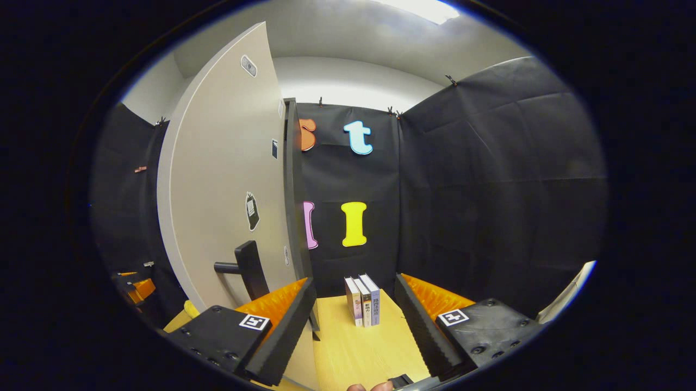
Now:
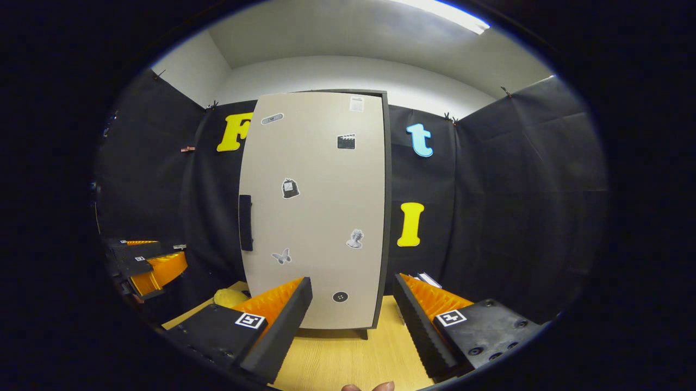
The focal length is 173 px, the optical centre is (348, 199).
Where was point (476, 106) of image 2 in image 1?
[422, 97]
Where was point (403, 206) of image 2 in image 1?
[344, 206]
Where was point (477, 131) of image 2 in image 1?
[420, 123]
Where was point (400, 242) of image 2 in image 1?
[345, 242]
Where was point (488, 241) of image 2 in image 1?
[437, 236]
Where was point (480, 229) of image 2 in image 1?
[428, 225]
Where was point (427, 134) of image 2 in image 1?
[367, 131]
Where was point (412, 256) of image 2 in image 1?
[359, 255]
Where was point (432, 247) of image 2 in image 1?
[378, 245]
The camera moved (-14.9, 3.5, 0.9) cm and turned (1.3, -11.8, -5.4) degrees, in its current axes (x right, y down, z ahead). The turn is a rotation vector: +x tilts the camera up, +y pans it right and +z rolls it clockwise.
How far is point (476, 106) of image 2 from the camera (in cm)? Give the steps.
Same point in image 1: (422, 97)
Lens distortion: too large to triangulate
Depth ≈ 112.9 cm
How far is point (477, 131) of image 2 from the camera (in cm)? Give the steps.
Same point in image 1: (420, 123)
Lens distortion: too large to triangulate
Depth ≈ 80.0 cm
